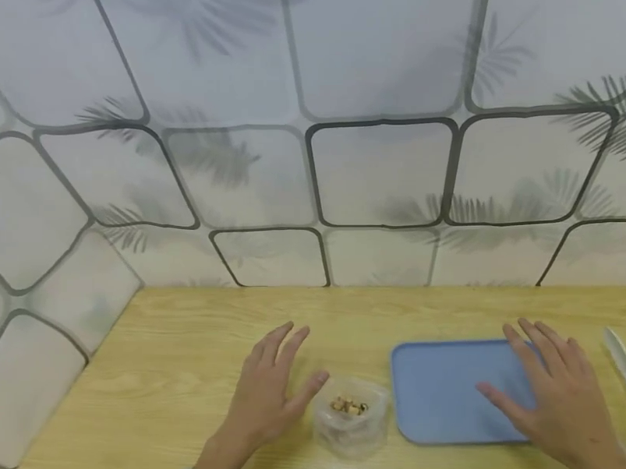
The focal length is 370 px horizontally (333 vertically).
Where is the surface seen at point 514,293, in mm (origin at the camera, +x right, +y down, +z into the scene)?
(376, 122, 670)

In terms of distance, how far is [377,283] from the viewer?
27.66 inches

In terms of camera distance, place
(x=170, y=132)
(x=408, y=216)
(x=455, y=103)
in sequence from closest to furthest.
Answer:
(x=455, y=103), (x=170, y=132), (x=408, y=216)

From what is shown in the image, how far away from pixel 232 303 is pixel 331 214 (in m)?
0.306

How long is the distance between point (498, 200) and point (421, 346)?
28.1 centimetres

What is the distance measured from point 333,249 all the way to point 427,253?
161 millimetres

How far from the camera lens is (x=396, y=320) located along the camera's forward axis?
2.099 ft

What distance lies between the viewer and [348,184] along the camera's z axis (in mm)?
533

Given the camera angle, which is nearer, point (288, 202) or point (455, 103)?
point (455, 103)

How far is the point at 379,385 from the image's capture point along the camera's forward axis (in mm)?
546

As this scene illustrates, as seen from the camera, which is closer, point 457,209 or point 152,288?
point 457,209

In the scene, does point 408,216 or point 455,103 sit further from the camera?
point 408,216

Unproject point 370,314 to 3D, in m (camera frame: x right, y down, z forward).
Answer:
(0.104, 0.158, 0.658)

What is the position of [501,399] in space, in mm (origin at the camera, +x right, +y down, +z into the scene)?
(217, 211, 410)

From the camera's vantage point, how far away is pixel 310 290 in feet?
2.405

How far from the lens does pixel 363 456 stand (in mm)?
480

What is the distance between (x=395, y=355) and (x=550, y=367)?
235 mm

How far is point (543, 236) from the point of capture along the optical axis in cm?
57.8

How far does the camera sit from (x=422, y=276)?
0.675 metres

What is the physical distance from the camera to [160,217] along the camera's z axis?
63.9 centimetres

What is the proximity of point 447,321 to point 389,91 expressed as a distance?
1.384 feet

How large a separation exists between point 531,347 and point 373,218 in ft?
0.946

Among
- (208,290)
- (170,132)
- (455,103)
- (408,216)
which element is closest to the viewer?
(455,103)
